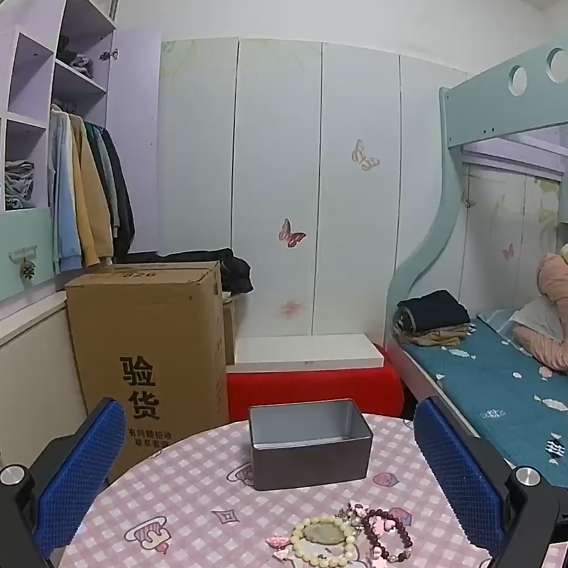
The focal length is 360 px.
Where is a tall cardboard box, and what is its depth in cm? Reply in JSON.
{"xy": [146, 326], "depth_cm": 98.8}
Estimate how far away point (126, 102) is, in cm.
139.3
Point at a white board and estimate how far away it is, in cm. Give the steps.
Position in the image: (276, 157)
Edges: (232, 187), (317, 190)
Size in the image = sqrt((317 - 232)^2 + (190 - 187)^2) = 85 px
Physical size: about 39.6 cm
Distance from the camera = focal length * physical size / size in the image = 360 * 39.6 / 85 = 167.7 cm
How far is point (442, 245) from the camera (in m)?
1.68
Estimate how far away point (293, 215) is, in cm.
165.8
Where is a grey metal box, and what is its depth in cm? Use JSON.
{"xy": [292, 437], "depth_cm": 48.7}
